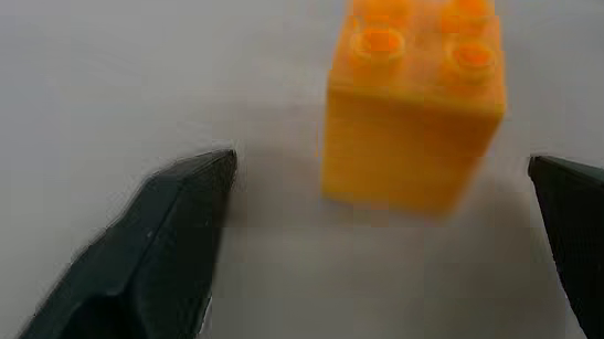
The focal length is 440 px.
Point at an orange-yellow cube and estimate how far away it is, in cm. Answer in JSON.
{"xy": [415, 89], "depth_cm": 7.9}
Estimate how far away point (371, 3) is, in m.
0.094
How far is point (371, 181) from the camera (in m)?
0.095
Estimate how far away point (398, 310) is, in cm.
8.6
